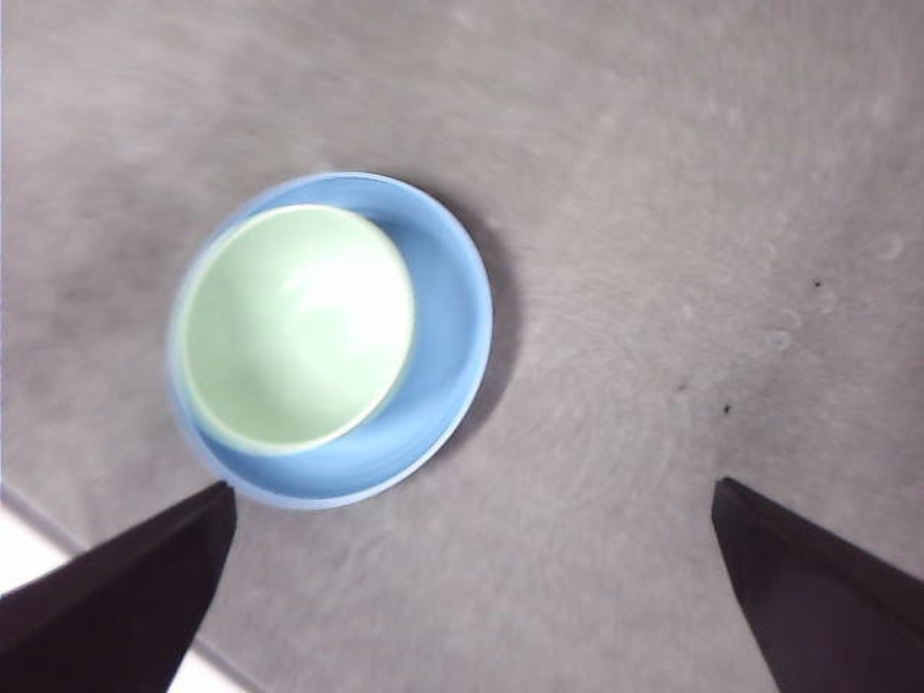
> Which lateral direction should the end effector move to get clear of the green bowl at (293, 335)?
right
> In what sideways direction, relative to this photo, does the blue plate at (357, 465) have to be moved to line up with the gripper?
right
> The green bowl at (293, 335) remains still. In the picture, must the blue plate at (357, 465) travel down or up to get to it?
up
